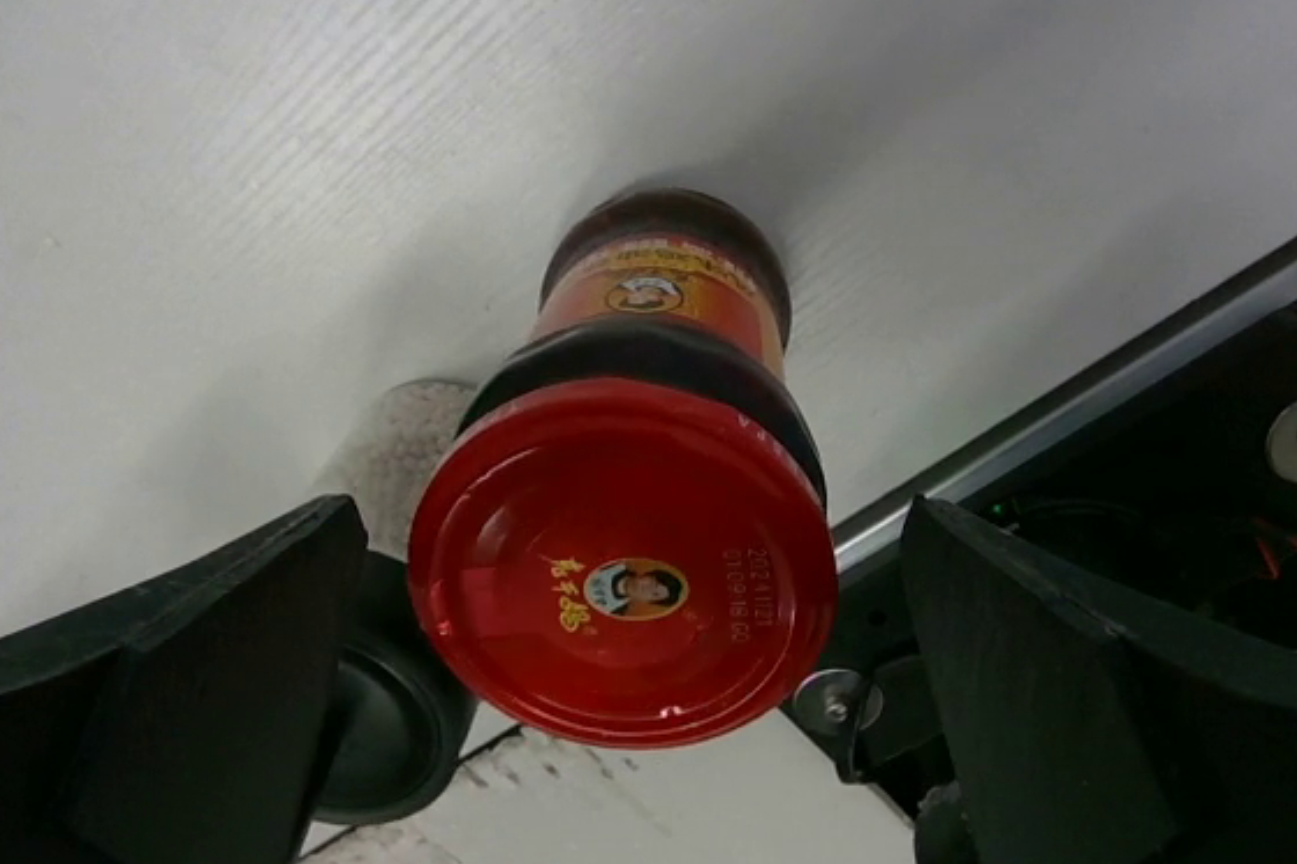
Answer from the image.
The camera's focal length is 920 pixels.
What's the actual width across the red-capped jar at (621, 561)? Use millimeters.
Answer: About 61 mm.
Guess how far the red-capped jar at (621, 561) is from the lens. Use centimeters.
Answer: Its depth is about 13.5 cm.
